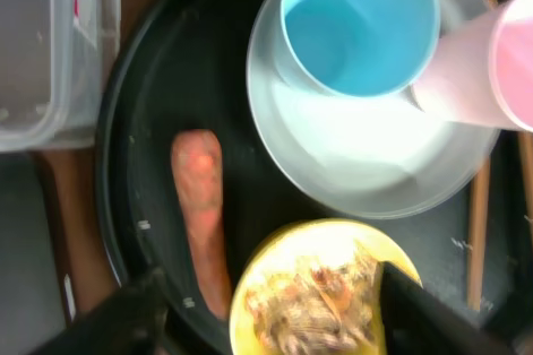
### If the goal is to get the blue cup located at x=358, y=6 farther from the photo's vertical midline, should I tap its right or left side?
left

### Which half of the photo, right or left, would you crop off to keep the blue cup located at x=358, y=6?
left

